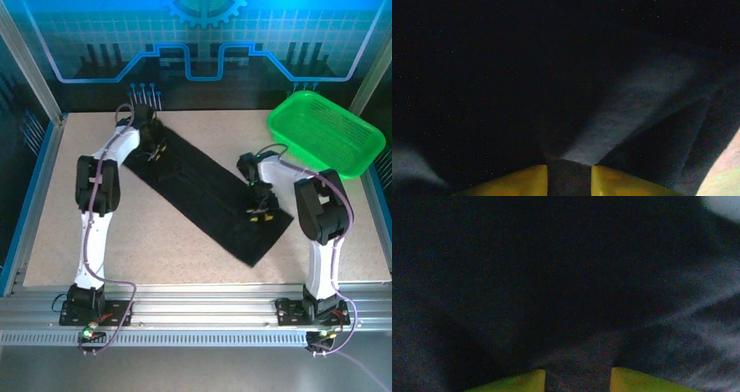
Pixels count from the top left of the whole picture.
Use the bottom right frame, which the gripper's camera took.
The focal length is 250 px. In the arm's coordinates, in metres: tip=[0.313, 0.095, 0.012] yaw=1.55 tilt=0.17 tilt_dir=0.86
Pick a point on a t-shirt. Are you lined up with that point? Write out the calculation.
T-shirt: at (559, 227)
Where the gripper would land: (575, 374)
Offset right in the picture ≈ -0.004 m
Offset up in the picture ≈ 0.059 m
Picture right, in the arm's axes = (cos(yaw), sin(yaw)) = (cos(1.55), sin(1.55)) = (0.021, 1.000)
Picture up, in the arm's axes = (-sin(yaw), cos(yaw)) = (-1.000, 0.021)
Move = offset right × picture right + offset up × picture up = -0.004 × (0.021, 1.000) + 0.059 × (-1.000, 0.021) = (-0.059, -0.003) m
New position = tip + move = (0.313, 0.095) + (-0.059, -0.003) = (0.254, 0.092) m
Length of the move = √((-0.059)² + (-0.003)²) = 0.059 m
Lined up (within 0.02 m)? 0.059 ≥ 0.02, so no
